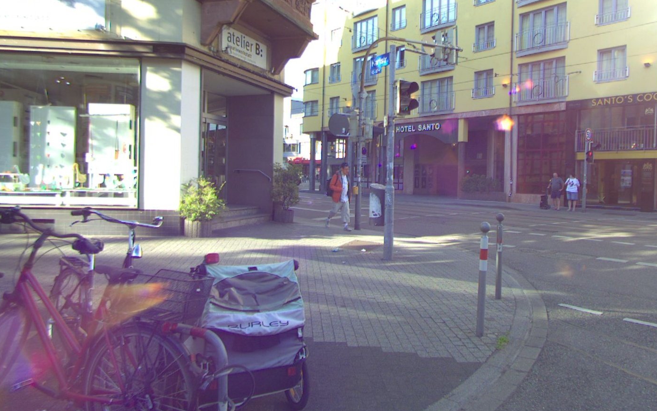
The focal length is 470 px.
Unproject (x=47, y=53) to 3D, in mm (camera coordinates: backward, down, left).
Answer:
(-8458, -2648, 5072)

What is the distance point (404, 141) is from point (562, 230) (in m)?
24.7

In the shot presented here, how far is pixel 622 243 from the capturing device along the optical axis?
10033mm

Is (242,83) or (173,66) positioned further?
(242,83)

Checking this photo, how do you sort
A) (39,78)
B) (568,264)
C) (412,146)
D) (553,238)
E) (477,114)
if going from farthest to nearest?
(412,146), (477,114), (39,78), (553,238), (568,264)

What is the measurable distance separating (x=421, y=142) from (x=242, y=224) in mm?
27543

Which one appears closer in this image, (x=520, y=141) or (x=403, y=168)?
(x=520, y=141)

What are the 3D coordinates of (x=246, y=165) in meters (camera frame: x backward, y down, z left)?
(-12.27, -1.01, 2.14)

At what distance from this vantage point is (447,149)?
38.0m

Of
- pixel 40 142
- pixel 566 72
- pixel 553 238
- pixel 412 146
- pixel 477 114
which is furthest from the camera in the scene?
pixel 412 146

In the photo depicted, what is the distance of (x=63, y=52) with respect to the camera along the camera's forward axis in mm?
8491

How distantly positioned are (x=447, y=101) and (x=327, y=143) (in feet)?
53.1

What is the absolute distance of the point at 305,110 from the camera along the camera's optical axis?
41.6 meters

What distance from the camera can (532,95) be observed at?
25.2 meters

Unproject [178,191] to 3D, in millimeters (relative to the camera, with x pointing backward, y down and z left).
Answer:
(-8839, -264, 2803)

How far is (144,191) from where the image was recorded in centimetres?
878

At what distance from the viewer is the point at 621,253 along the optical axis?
8.83m

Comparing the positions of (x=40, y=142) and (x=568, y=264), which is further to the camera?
(x=40, y=142)

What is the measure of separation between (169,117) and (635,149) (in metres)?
21.0

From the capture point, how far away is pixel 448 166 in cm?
4532

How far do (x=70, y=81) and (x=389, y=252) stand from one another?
7908mm

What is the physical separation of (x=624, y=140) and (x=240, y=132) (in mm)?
19352

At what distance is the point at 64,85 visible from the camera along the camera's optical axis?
12.5 m
